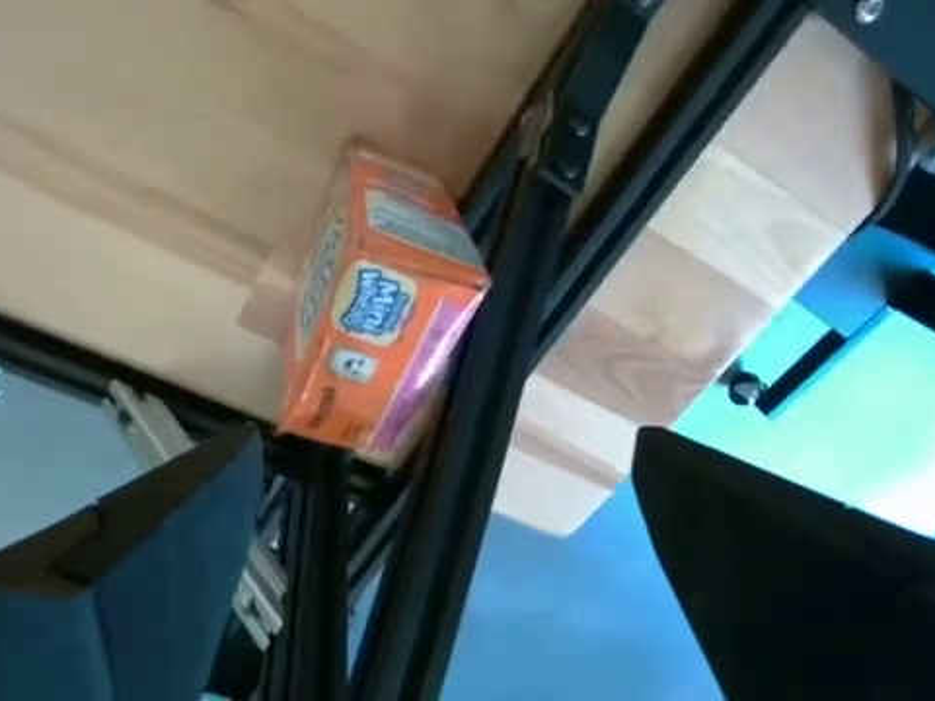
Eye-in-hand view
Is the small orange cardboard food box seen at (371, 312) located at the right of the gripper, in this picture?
nope
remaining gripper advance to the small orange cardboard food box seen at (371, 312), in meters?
0.07
